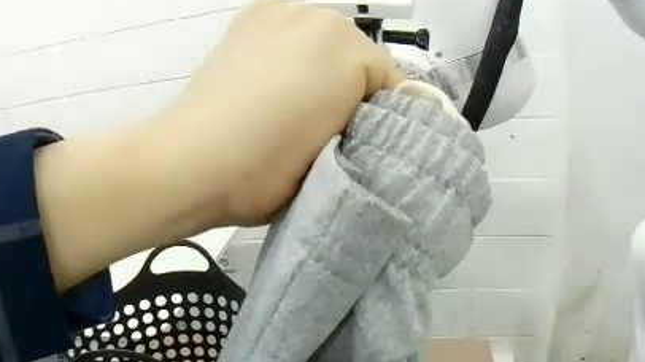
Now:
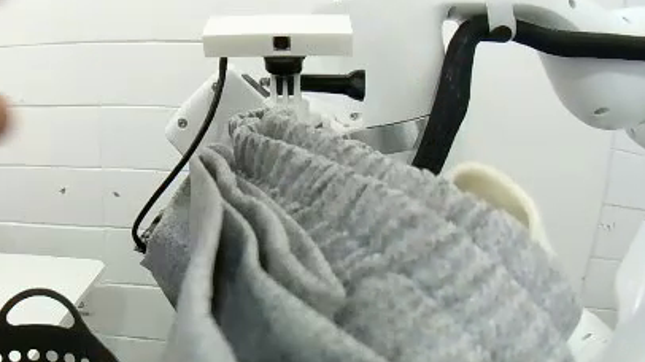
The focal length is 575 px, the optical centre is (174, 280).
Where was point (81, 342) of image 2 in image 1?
[217, 283]
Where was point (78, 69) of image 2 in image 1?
[194, 43]
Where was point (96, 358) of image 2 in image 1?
[230, 294]
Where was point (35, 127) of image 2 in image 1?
[162, 102]
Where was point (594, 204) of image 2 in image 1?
out of view
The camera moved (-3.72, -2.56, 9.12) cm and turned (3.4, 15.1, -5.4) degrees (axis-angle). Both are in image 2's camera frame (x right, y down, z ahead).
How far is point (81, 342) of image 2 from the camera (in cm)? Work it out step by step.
Match in image 1: (217, 283)
Lens distortion: small
Without the rotation = (217, 283) rotated by (-3.4, -15.1, 5.4) degrees = (62, 314)
Shift in y = 314 − 342 = -28 px
Pixels from centre = 314 − 280 = 34 px
Depth = (focal length × move down − pixels from centre × move ahead) / shift = (575 × (-2.56) − 34 × 9.12) / (-28) = (-1472 − 310.08) / (-28) = -1782.08 / (-28) = 63.6 cm
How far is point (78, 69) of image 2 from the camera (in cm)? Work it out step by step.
Match in image 1: (194, 43)
Lens distortion: too large to triangulate
Depth by eye ≈ 155.2 cm
